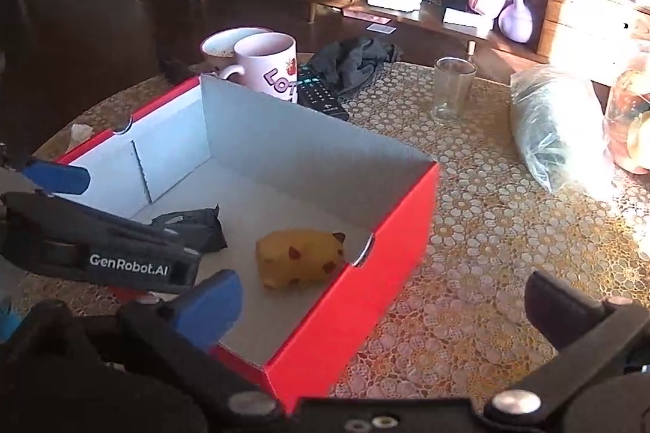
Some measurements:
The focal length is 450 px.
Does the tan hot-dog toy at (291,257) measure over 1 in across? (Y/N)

Y.

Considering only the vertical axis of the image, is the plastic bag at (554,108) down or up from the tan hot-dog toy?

Up.

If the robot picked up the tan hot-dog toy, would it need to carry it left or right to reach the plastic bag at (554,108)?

Right.

